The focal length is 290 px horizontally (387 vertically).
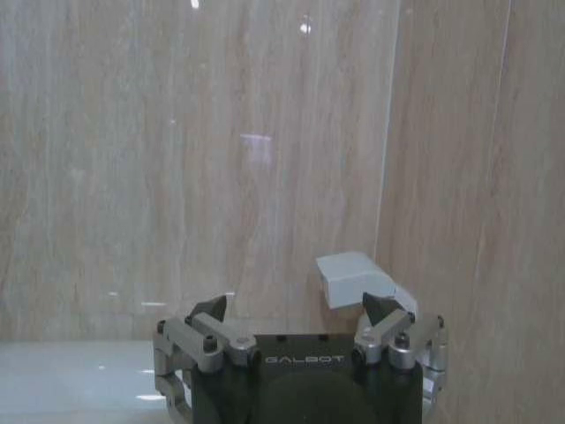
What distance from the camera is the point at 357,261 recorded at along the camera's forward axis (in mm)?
410

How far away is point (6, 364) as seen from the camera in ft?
1.094

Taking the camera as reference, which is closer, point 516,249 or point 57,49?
point 516,249

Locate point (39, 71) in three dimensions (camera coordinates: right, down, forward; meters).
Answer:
(-0.339, -0.151, 0.391)

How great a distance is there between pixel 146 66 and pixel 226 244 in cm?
22.5

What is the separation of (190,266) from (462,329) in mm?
369

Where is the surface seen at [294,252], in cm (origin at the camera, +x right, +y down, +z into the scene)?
(1.6, 4.2, 46.1)

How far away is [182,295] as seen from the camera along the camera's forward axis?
17.35 inches

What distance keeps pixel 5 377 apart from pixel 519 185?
548mm

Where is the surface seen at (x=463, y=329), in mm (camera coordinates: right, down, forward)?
(201, 94, 318)

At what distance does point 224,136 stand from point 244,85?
0.066 m

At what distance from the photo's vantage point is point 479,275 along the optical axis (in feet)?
0.980

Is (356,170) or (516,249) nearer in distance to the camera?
(516,249)

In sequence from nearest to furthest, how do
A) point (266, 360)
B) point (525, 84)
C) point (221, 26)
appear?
point (266, 360) < point (525, 84) < point (221, 26)

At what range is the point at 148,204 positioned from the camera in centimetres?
42.6

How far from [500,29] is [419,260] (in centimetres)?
22.1

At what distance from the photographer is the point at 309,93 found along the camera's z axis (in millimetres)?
451

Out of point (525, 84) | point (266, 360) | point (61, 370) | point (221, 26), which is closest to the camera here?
point (266, 360)

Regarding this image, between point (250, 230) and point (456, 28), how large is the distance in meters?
0.344

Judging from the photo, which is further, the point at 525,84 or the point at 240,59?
the point at 240,59

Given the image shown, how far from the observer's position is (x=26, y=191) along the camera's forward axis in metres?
0.400

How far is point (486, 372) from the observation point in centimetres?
28.5

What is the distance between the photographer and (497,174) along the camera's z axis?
11.15 inches
